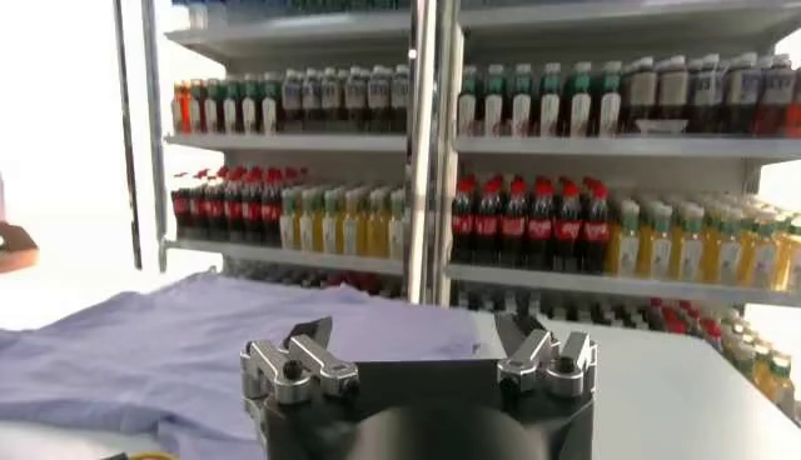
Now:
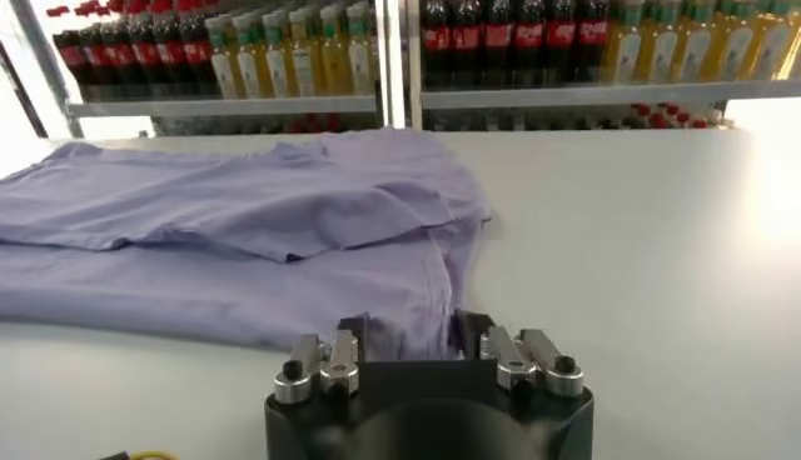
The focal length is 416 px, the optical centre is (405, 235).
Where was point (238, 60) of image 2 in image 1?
[300, 222]
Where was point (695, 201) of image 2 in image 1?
[615, 396]
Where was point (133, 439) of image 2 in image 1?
out of view
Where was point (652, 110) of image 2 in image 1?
[664, 303]
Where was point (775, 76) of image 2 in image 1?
[773, 287]
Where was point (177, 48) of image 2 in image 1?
[256, 207]
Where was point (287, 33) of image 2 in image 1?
[342, 205]
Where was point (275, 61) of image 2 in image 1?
[329, 226]
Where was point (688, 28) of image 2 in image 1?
[682, 237]
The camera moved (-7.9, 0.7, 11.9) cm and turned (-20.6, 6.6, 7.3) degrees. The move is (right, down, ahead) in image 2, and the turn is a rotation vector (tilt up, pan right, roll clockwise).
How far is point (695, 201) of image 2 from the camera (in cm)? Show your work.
In image 1: (615, 396)
Lens distortion: small
With the camera's turn undone = (615, 396) rotated by (20.6, -6.6, -7.3) degrees = (556, 214)
Parallax in x = 556 - 695 = -139 px
Pixels from centre = 556 - 405 = 151 px
Depth = (focal length * move right - pixels from centre * move ahead) / parallax = (416 * (-7.9) - 151 * 11.9) / (-139) = (-3286.4 - 1796.9) / (-139) = -5083.3 / (-139) = 36.6 cm
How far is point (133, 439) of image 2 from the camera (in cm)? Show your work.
In image 1: out of view, so can't triangulate
Depth ~ 20.0 cm
